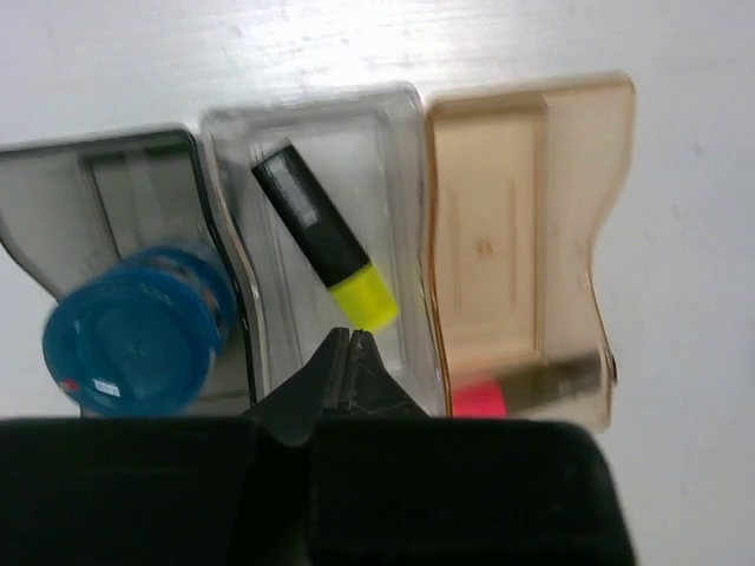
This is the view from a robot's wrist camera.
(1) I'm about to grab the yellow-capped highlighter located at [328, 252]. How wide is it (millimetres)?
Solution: 26
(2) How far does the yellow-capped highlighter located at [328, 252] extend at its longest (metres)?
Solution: 0.104
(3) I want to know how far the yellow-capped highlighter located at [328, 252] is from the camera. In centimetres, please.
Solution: 23.3
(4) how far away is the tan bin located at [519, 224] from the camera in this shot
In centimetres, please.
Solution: 25.4
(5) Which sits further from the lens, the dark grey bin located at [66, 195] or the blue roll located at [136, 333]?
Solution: dark grey bin
